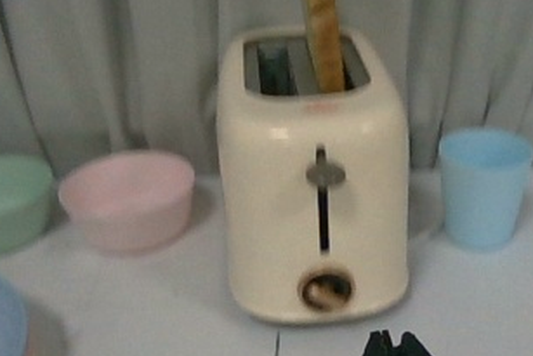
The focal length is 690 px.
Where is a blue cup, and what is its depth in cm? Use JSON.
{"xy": [483, 190], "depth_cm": 55.8}
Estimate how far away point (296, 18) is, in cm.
59.8
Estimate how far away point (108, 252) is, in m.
0.601
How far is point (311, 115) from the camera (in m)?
0.444
